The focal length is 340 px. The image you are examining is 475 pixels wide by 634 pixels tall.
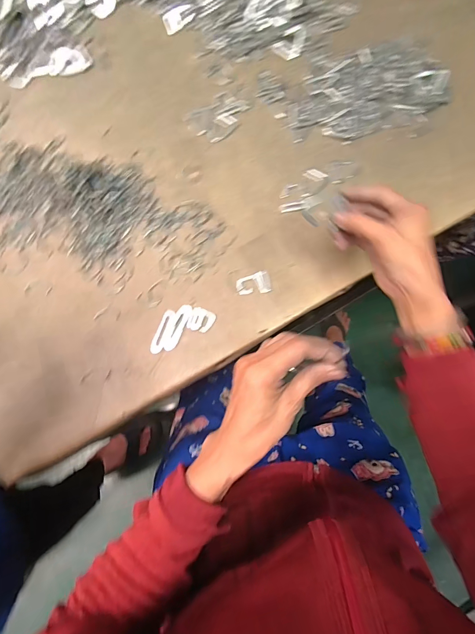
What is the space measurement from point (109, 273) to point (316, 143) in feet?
1.17

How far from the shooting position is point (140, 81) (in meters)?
0.54

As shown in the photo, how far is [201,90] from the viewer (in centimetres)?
53.0

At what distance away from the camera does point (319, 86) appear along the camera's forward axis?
1.718 feet

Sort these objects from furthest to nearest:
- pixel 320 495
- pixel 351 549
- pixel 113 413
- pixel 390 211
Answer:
pixel 113 413 → pixel 320 495 → pixel 390 211 → pixel 351 549

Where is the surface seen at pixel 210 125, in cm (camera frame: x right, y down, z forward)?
(-4.1, -29.0, 51.2)

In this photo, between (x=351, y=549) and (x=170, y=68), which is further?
(x=170, y=68)

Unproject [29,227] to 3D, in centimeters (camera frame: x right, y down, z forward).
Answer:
(-29.3, -12.6, 47.6)

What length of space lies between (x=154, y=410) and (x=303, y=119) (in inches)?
39.06

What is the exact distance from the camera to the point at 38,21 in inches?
21.70

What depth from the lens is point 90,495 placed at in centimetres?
78.7

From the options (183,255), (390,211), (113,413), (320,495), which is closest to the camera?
(390,211)

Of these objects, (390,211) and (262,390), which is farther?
(390,211)

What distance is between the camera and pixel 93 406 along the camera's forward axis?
419 millimetres

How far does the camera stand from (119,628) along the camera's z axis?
0.25 meters

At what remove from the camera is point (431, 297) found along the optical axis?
316 millimetres

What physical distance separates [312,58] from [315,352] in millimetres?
525

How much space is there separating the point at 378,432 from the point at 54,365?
0.54 metres

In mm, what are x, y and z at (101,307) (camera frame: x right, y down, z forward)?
(-180, -13, 446)

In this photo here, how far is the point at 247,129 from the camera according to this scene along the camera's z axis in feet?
1.66

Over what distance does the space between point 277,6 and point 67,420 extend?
69.2 centimetres

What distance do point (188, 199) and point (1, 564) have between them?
0.54m

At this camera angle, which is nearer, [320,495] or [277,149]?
[320,495]
